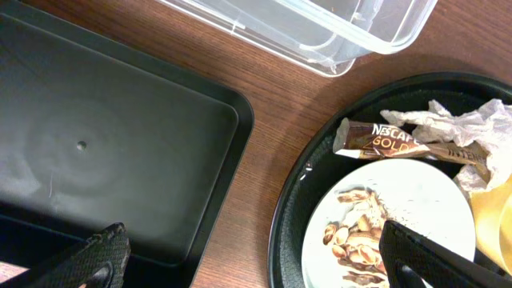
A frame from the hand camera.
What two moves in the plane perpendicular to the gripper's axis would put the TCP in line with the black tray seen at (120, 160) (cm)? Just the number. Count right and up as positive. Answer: -12.6, -4.6
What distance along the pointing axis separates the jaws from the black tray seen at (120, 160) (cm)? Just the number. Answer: 13.7
